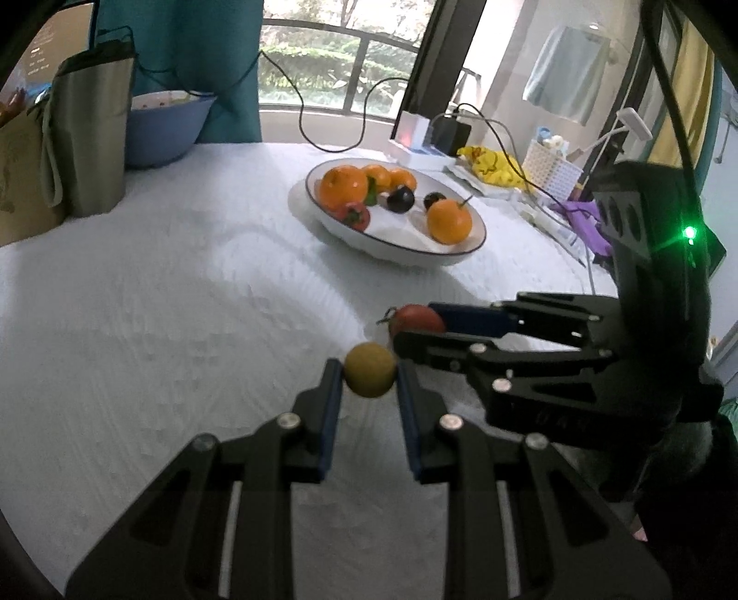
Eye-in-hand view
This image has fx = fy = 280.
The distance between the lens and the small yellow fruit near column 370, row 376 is 11.2 cm.
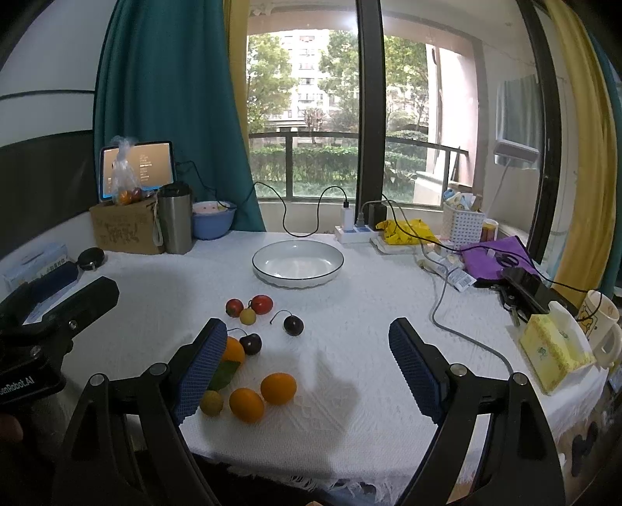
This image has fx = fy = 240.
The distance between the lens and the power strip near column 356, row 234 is 61.2 cm.
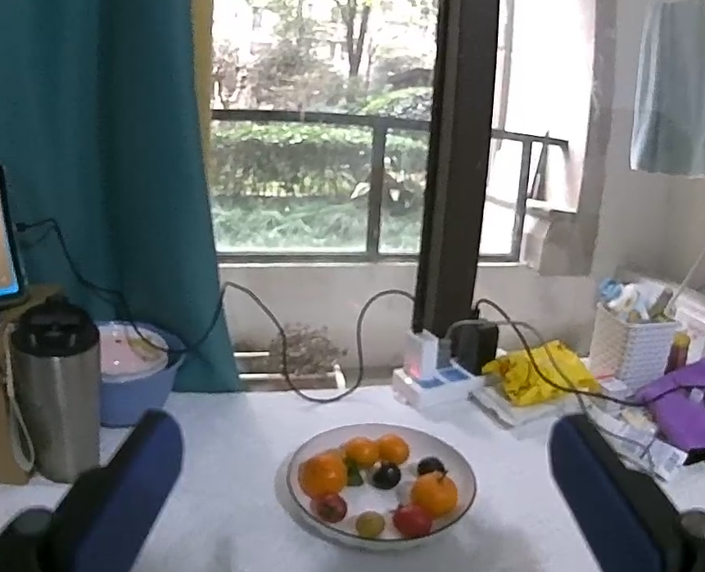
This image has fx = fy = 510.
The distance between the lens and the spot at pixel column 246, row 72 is 70.4 cm.
